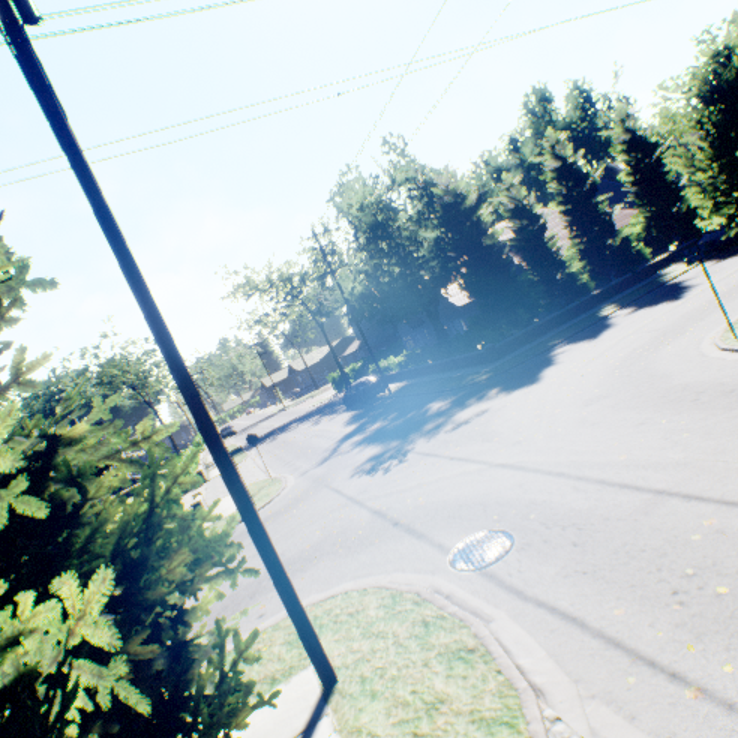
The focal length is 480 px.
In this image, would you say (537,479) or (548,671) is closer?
(548,671)

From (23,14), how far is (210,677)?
7.77 meters

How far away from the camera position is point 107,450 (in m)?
4.39

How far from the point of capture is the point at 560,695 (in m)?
4.76

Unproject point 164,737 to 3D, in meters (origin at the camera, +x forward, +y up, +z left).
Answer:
(3.30, -2.50, 1.39)

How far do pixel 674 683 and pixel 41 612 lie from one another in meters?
5.01

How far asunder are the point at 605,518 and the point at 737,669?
312cm

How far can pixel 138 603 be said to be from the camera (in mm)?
3229

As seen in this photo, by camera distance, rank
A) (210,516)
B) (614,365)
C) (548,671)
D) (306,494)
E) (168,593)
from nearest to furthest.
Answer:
(168,593) → (210,516) → (548,671) → (614,365) → (306,494)

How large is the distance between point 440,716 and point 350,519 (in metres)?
7.30

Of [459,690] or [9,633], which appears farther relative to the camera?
[459,690]

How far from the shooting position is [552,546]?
23.7 feet

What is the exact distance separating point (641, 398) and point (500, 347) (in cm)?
1434

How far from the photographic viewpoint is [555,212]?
1474 inches

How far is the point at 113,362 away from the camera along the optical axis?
70.6m

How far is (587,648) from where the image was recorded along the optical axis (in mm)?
5149

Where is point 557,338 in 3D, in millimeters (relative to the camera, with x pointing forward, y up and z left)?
(23394, 1512, -9098)

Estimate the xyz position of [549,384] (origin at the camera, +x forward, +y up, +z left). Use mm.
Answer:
(16053, -504, -5981)

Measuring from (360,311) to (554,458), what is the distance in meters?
26.9

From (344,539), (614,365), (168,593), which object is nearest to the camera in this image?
(168,593)

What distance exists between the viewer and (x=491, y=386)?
20079mm

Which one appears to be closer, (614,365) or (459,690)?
(459,690)

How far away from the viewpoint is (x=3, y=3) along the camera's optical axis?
227 inches
